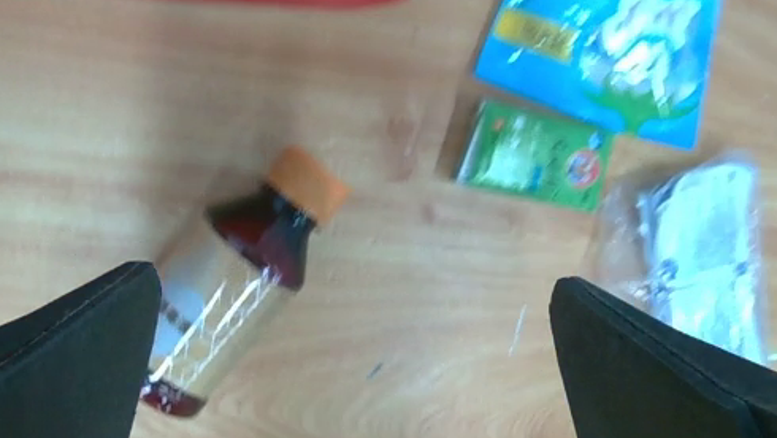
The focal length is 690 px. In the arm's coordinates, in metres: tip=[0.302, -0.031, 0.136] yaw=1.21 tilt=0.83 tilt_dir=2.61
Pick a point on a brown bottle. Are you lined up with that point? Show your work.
Brown bottle: at (232, 264)
Going straight down, the gripper lands at: (305, 235)
Offset right in the picture: about -0.025 m
Offset up in the picture: about -0.008 m
Picture right, in the arm's axes = (cos(yaw), sin(yaw)) = (cos(1.21), sin(1.21)) = (0.353, 0.936)
Picture up, in the arm's axes = (-sin(yaw), cos(yaw)) = (-0.936, 0.353)
Move = offset right * picture right + offset up * picture up = -0.025 * (0.353, 0.936) + (-0.008) * (-0.936, 0.353) = (-0.001, -0.026) m
Target = tip + move = (0.302, -0.031) + (-0.001, -0.026) = (0.301, -0.057) m
Length of the move = sqrt((-0.001)^2 + (-0.026)^2) = 0.026 m
Lined up (within 0.02 m)? 0.026 >= 0.02, so no
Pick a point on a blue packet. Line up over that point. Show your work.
Blue packet: at (597, 48)
Going straight down, the gripper lands at: (305, 235)
Offset right in the picture: about 0.116 m
Offset up in the picture: about 0.073 m
Picture right, in the arm's axes = (cos(yaw), sin(yaw)) = (cos(1.21), sin(1.21)) = (0.353, 0.936)
Picture up, in the arm's axes = (-sin(yaw), cos(yaw)) = (-0.936, 0.353)
Move = offset right * picture right + offset up * picture up = 0.116 * (0.353, 0.936) + 0.073 * (-0.936, 0.353) = (-0.027, 0.134) m
Target = tip + move = (0.302, -0.031) + (-0.027, 0.134) = (0.275, 0.103) m
Length of the move = sqrt((-0.027)^2 + 0.134^2) = 0.137 m
Lined up before the move (within 0.02 m)? 0.137 >= 0.02, so no
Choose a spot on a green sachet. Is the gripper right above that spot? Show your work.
Green sachet: at (536, 156)
Going straight down, the gripper lands at: (305, 235)
Offset right in the picture: about 0.090 m
Offset up in the picture: about 0.030 m
Picture right, in the arm's axes = (cos(yaw), sin(yaw)) = (cos(1.21), sin(1.21)) = (0.353, 0.936)
Picture up, in the arm's axes = (-sin(yaw), cos(yaw)) = (-0.936, 0.353)
Move = offset right * picture right + offset up * picture up = 0.090 * (0.353, 0.936) + 0.030 * (-0.936, 0.353) = (0.004, 0.095) m
Target = tip + move = (0.302, -0.031) + (0.004, 0.095) = (0.306, 0.064) m
Length of the move = sqrt(0.004^2 + 0.095^2) = 0.095 m
Lined up (within 0.02 m)? 0.095 >= 0.02, so no
